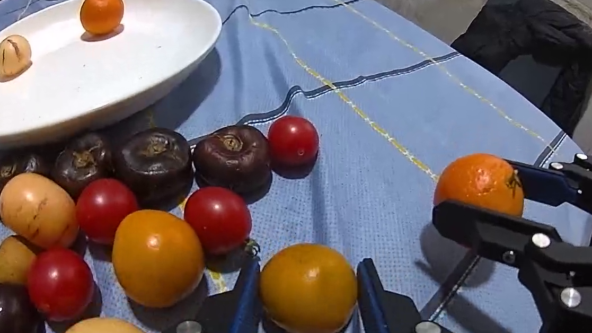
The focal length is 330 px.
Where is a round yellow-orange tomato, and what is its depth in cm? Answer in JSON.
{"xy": [309, 290], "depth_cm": 10.6}
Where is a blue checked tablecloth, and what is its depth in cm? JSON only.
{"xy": [365, 62], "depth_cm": 30.0}
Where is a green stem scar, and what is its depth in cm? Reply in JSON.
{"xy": [514, 181], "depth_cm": 12.5}
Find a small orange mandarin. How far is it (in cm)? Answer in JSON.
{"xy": [101, 12], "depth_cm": 22.7}
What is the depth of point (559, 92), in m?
0.900
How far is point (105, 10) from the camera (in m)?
0.229
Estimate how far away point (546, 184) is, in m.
0.132
